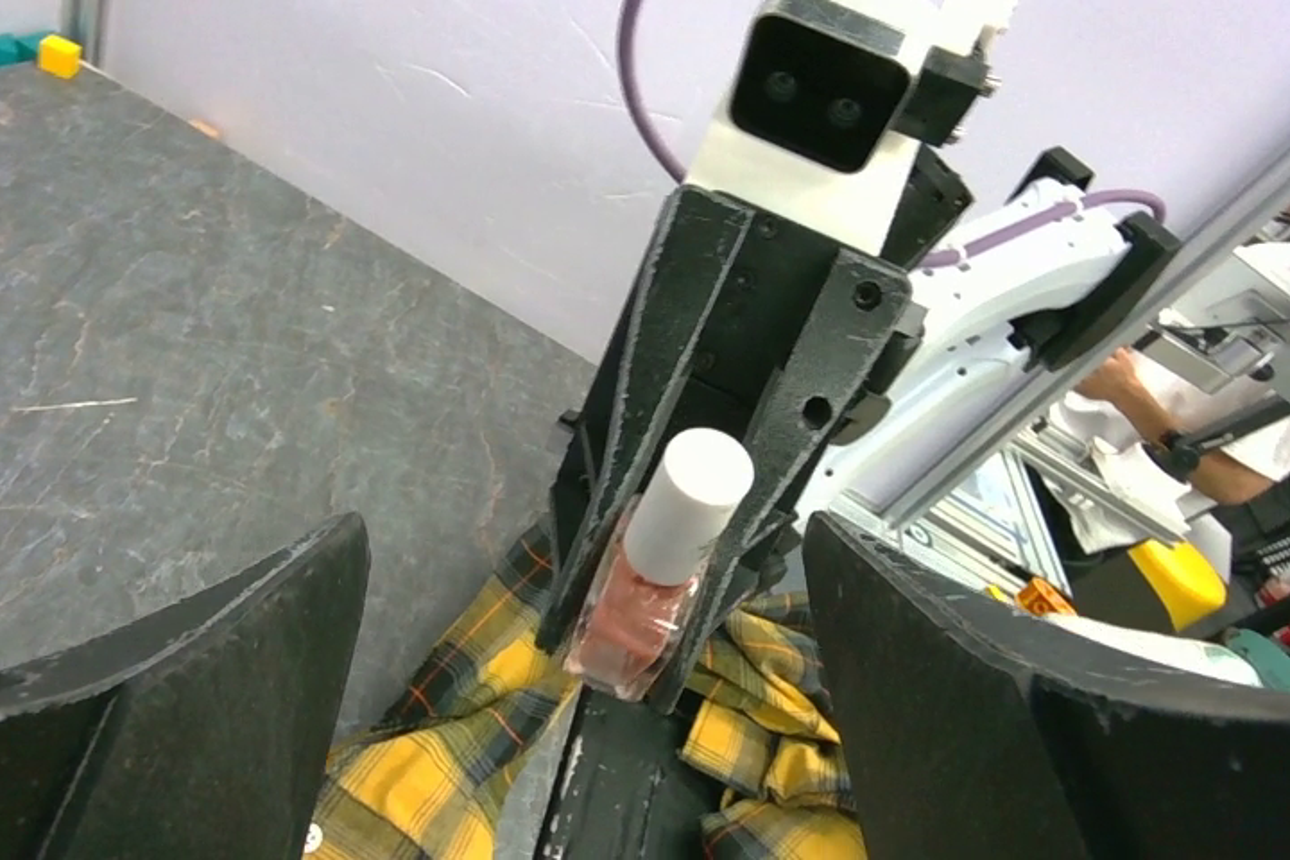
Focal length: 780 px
Quick one: is the polish bottle under 2 inches wide? Yes or no? Answer: yes
Do you know how wide the white cap is? Use inches. Answer: 0.6 inches
